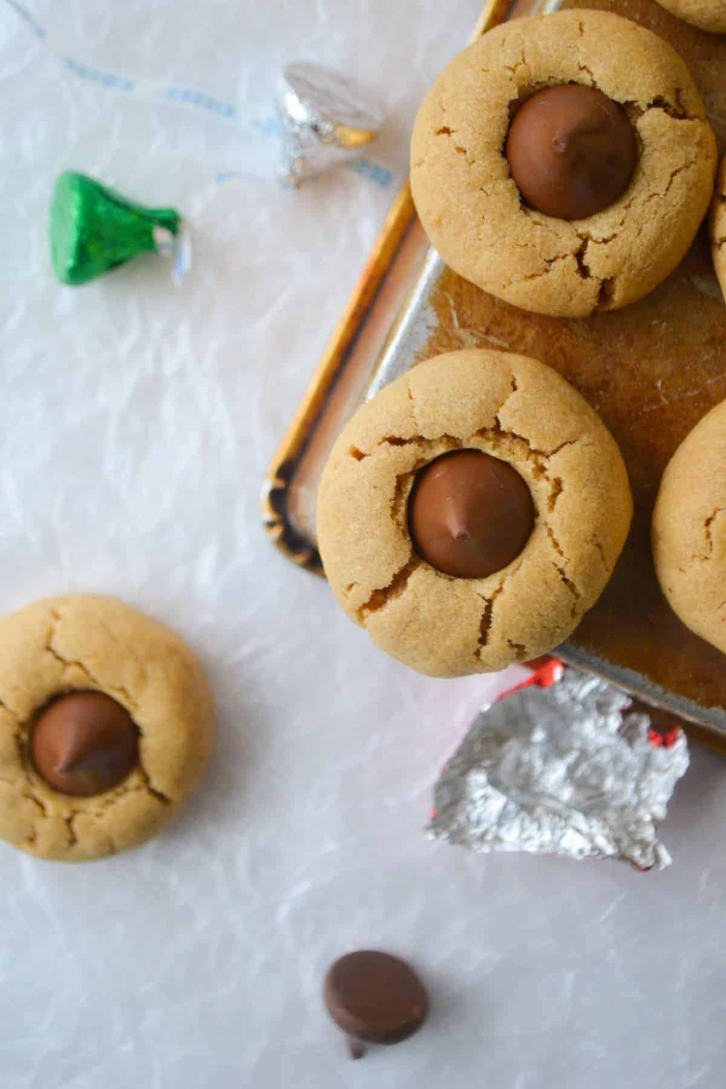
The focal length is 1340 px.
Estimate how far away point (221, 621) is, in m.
0.28
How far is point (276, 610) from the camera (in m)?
0.28
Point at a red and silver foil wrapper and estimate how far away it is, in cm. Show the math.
Position in the image: (561, 775)
Edge pixels: (434, 789), (687, 767)
Span in pixels = √((687 - 434)² + (789 - 767)²) = 254 px
Physical span ≈ 5.0 cm
Depth = focal length × physical span / span in pixels = 1340 × 5.0 / 254 = 26.4 cm
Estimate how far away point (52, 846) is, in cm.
26.1
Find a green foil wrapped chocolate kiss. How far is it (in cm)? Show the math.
Position in the image: (101, 228)
Edge pixels: (50, 230), (178, 227)
Span in pixels = √((178 - 50)² + (230 - 227)²) = 128 px
Physical span ≈ 2.5 cm
Depth = focal length × physical span / span in pixels = 1340 × 2.5 / 128 = 26.2 cm
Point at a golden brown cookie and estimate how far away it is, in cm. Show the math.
Position in the image: (512, 435)
Edge pixels: (398, 658), (547, 368)
Span in pixels = √((547 - 398)² + (658 - 368)²) = 326 px
Physical span ≈ 5.5 cm
Depth = focal length × physical span / span in pixels = 1340 × 5.5 / 326 = 22.6 cm
